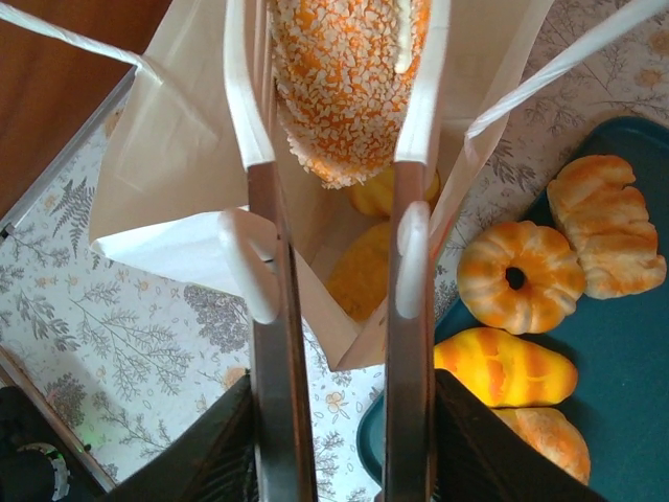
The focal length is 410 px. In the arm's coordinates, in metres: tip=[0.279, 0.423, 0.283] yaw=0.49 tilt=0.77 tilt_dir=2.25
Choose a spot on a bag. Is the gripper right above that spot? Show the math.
Bag: pixel (170, 172)
Spot straight below the gripper: (400, 377)
Gap right in the image ≈ -0.071 m
Gap up in the image ≈ 0.080 m
Image right, in the arm's axes = (cos(yaw), sin(yaw)) = (cos(0.49), sin(0.49)) = (0.882, 0.471)
Image up, in the arm's axes = (-sin(yaw), cos(yaw)) = (-0.471, 0.882)
Move = gap right × image right + gap up × image up = -0.071 × (0.882, 0.471) + 0.080 × (-0.471, 0.882) = (-0.100, 0.037) m
New position = tip + move = (0.279, 0.423) + (-0.100, 0.037) = (0.179, 0.460) m
Length of the move = √((-0.100)² + 0.037²) = 0.107 m
Lined up (within 0.02 m)? 0.107 ≥ 0.02, so no
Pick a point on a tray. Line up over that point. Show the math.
Tray: pixel (614, 339)
Spot straight below the gripper: (400, 377)
Gap right in the image ≈ 0.168 m
Gap up in the image ≈ 0.026 m
Image right, in the arm's axes = (cos(yaw), sin(yaw)) = (cos(0.49), sin(0.49)) = (0.882, 0.471)
Image up, in the arm's axes = (-sin(yaw), cos(yaw)) = (-0.471, 0.882)
Move = gap right × image right + gap up × image up = 0.168 × (0.882, 0.471) + 0.026 × (-0.471, 0.882) = (0.136, 0.102) m
New position = tip + move = (0.279, 0.423) + (0.136, 0.102) = (0.415, 0.525) m
Length of the move = √(0.136² + 0.102²) = 0.170 m
Lined up already (within 0.02 m)? 0.170 ≥ 0.02, so no
